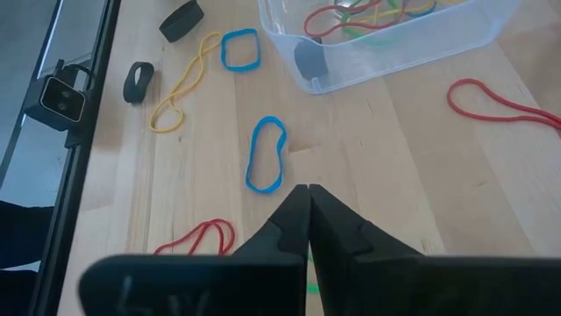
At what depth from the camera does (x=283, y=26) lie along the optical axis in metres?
0.313

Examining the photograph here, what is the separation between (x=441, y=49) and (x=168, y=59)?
11.73 inches

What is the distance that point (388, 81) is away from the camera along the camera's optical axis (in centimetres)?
24.8

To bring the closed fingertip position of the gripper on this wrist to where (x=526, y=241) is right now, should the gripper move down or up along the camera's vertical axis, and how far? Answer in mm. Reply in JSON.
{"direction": "down", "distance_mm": 33}

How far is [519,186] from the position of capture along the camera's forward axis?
7.34 inches

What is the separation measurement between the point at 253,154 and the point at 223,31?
17.9cm

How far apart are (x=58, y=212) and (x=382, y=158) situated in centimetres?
32.4

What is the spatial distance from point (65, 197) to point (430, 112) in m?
0.366

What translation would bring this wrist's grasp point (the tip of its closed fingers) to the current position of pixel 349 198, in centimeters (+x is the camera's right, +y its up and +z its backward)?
(4.2, -1.3, -10.7)

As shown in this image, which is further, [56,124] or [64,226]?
[56,124]

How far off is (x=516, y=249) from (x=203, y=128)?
10.40 inches

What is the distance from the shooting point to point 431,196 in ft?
0.655

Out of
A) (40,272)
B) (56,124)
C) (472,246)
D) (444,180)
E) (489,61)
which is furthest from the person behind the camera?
(56,124)

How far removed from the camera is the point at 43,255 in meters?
0.275

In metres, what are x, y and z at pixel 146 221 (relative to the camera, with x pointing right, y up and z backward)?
(-0.122, -0.059, -0.261)

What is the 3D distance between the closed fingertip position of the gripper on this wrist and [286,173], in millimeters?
131

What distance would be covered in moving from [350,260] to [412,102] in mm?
208

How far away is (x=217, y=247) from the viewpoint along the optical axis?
0.230 m

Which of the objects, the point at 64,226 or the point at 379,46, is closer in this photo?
the point at 379,46

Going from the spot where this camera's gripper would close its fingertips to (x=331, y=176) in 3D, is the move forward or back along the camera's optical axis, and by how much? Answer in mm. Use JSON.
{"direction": "forward", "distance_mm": 118}

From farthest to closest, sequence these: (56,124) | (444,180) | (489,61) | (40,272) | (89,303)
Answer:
(56,124) → (40,272) → (489,61) → (444,180) → (89,303)

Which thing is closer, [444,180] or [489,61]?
[444,180]

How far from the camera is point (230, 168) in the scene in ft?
0.846

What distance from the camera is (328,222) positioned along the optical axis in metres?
0.076

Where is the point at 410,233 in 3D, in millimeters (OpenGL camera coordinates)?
(89, -52, -194)

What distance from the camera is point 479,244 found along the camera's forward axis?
0.589ft

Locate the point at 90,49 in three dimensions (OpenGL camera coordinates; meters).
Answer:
(-0.276, 0.157, -0.411)
